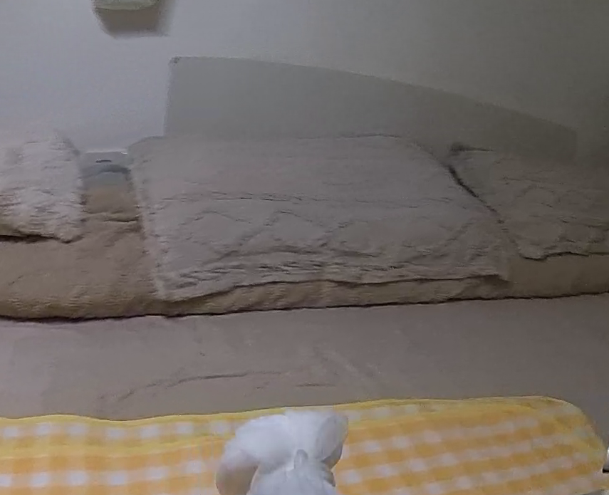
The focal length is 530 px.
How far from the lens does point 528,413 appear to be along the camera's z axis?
64.9 centimetres

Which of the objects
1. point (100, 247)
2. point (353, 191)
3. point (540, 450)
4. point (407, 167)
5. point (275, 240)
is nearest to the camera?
point (540, 450)

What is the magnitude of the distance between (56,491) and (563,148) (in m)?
1.603

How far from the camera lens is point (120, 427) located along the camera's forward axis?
1.760 ft

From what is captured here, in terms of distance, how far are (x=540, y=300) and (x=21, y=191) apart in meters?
1.046

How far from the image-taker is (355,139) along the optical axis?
1214 mm

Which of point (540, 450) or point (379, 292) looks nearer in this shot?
point (540, 450)

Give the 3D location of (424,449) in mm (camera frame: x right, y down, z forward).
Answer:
(137, 224, 557)

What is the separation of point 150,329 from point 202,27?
0.705 meters

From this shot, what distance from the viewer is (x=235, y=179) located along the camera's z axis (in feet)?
3.200

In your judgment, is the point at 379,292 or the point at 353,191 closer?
the point at 379,292

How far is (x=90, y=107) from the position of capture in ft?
3.554

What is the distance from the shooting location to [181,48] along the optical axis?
110.9 centimetres

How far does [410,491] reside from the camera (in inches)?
19.28

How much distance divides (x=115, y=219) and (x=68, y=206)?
8.8cm

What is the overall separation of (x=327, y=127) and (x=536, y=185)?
52.7 centimetres

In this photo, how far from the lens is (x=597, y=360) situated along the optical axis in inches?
33.45

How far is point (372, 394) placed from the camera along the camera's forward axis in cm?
66.8

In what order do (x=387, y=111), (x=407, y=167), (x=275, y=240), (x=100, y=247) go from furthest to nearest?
(x=387, y=111)
(x=407, y=167)
(x=275, y=240)
(x=100, y=247)

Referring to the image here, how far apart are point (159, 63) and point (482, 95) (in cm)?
83.6

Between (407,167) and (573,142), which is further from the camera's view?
(573,142)

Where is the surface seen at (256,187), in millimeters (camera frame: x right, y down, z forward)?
(-86, -112, 973)

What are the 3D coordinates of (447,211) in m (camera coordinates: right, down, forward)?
(0.291, -0.081, 1.068)
